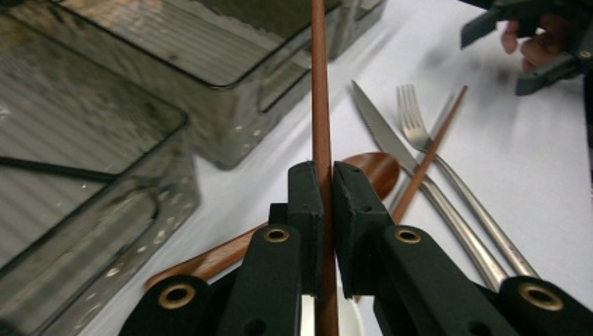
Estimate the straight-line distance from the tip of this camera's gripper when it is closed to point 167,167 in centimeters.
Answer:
8.1

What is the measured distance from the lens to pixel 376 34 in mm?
376

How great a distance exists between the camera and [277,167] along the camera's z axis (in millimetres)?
233

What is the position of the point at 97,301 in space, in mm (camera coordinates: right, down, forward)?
(-102, 68, 153)

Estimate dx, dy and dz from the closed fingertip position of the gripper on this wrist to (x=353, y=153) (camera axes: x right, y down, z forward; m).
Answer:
(0.037, -0.020, 0.138)

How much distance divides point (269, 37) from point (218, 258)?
0.236m

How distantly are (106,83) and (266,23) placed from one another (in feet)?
0.614

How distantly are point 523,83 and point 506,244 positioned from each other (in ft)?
0.452

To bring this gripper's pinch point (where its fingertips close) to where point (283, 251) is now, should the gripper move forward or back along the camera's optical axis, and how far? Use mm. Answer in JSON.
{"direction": "back", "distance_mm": 52}

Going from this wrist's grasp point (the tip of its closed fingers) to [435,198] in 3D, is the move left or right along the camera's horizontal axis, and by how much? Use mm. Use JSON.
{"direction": "right", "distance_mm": 96}

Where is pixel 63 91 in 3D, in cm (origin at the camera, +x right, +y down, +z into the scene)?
(-16.5, -5.4, 21.3)

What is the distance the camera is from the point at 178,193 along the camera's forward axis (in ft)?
0.561

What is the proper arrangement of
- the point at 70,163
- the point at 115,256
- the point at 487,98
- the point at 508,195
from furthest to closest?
the point at 487,98
the point at 508,195
the point at 70,163
the point at 115,256

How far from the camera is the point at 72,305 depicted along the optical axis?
137 mm

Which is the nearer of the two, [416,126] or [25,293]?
[25,293]

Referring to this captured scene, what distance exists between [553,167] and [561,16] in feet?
0.469

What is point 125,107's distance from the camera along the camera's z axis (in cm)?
17.8

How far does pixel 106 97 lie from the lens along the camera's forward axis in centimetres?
18.3

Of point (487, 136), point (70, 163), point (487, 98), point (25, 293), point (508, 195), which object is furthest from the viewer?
point (487, 98)

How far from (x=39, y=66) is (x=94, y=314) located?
16.8cm

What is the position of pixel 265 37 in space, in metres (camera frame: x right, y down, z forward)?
(-0.033, -0.139, 0.321)

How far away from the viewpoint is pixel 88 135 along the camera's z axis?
22.5 cm

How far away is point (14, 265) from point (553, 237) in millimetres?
317

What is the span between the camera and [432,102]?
0.309 metres

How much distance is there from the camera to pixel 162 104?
151 millimetres

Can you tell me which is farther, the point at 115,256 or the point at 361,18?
the point at 361,18
